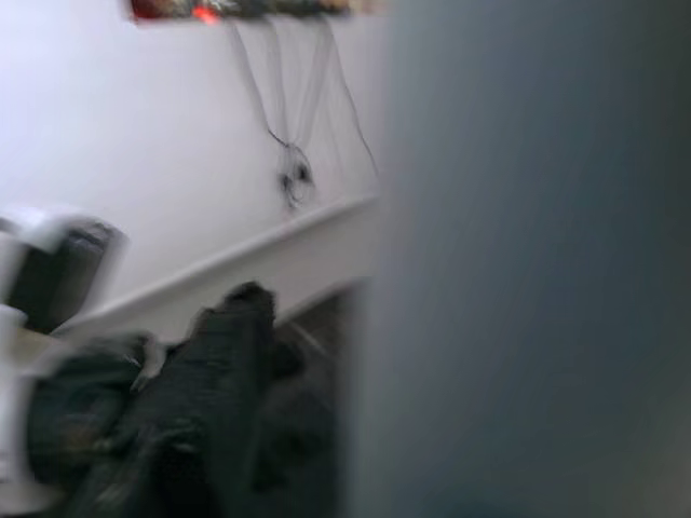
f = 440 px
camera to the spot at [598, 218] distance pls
6.9 centimeters or so.
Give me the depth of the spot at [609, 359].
Looks like 4.9 centimeters.
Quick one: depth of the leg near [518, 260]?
The leg near [518, 260] sits about 7.6 centimeters away.
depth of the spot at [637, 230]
It's roughly 6.6 centimeters from the lens.
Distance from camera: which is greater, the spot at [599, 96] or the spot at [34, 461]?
The spot at [34, 461], it's more distant.
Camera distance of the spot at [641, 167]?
6.5 centimeters.
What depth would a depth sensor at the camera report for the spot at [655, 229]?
Looks like 6.4 centimeters.
